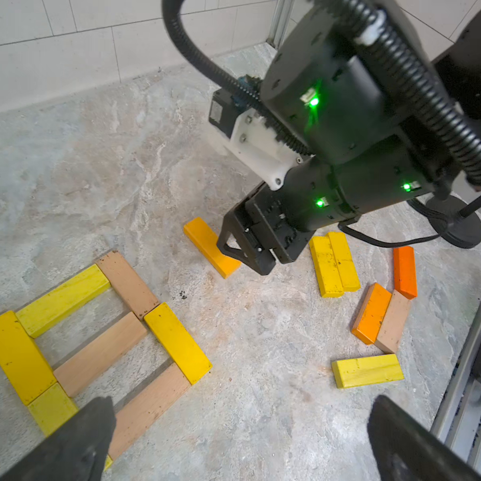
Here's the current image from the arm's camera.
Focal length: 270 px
Q1. How far ahead of the fingertips, in the direction they point, is the orange block @ x=365, y=329?
A1. Still 21.5 cm.

Q2. how much left or right till im lined up with the yellow block @ x=82, y=287
A2. Looks like 17.8 cm to the left.

Q3. What distance is the yellow bar @ x=21, y=359 from the camera at?
A3. Roughly 25.9 cm.

Q4. What's the left-right separation from the fingertips to the orange block @ x=365, y=329?
A4. My estimate is 16.8 cm to the right.

Q5. Identify whether the yellow bar @ x=21, y=359 is left or right of the gripper in the image.
A5. Confirmed: left.

